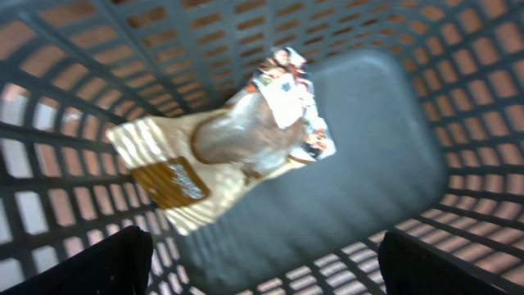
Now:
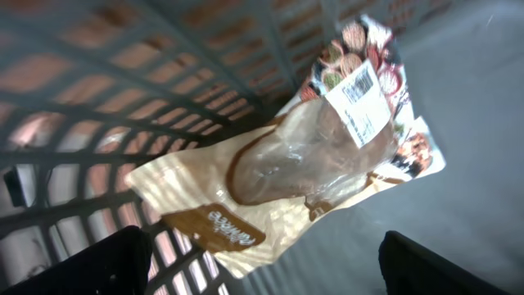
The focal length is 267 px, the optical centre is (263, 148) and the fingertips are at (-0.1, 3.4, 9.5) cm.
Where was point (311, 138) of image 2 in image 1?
[251, 119]
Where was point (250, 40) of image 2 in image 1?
[218, 46]
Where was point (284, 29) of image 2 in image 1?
[240, 44]
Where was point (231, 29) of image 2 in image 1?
[208, 36]
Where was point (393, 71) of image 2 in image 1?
[304, 83]
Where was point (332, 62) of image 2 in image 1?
[267, 71]
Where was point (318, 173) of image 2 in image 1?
[254, 145]
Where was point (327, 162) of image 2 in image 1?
[261, 137]
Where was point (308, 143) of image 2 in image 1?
[249, 122]
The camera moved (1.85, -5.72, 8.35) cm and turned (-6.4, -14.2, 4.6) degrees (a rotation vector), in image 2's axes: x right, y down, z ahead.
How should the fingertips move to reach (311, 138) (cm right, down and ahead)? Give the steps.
In image 1: (251, 119)
Lens distortion: small
Corrected for the turn = (251, 119) rotated by (6.4, 14.2, -4.6) degrees = (315, 86)
Disparity in y = 86 - 138 = -52 px
Pixels from centre = 86 - 148 = -62 px
Depth = (focal length * move down - pixels from centre * move ahead) / disparity = (267 * (-5.72) - (-62) * 8.35) / (-52) = (-1527.24 - (-517.7)) / (-52) = -1009.54 / (-52) = 19.4 cm
Right of the camera = (x - centre x) * depth / focal length = (311 - 263) * 19.4 / 267 = 3.5 cm
Down from the camera = (y - centre y) * depth / focal length = (138 - 148) * 19.4 / 267 = -0.7 cm
From the fingertips = (right, down, depth) - fingertips = (3.5, -0.7, 19.4) - (-0.1, 3.4, 9.5) = (3.6, -4.1, 9.9) cm
Would the fingertips close on that exact spot? no
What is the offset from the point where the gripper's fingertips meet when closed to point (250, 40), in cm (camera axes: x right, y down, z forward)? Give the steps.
In image 1: (218, 46)
Lens distortion: small
Corrected for the turn = (218, 46) rotated by (6.4, 14.2, -4.6) degrees = (275, 13)
Disparity in y = 13 - 40 = -27 px
Pixels from centre = 13 - 148 = -135 px
Depth = (focal length * move down - pixels from centre * move ahead) / disparity = (267 * (-5.72) - (-135) * 8.35) / (-27) = (-1527.24 - (-1127.25)) / (-27) = -399.99 / (-27) = 14.8 cm
Right of the camera = (x - centre x) * depth / focal length = (250 - 263) * 14.8 / 267 = -0.7 cm
Down from the camera = (y - centre y) * depth / focal length = (40 - 148) * 14.8 / 267 = -6.0 cm
From the fingertips = (right, down, depth) - fingertips = (-0.7, -6.0, 14.8) - (-0.1, 3.4, 9.5) = (-0.6, -9.4, 5.3) cm
Would the fingertips close on that exact spot? no
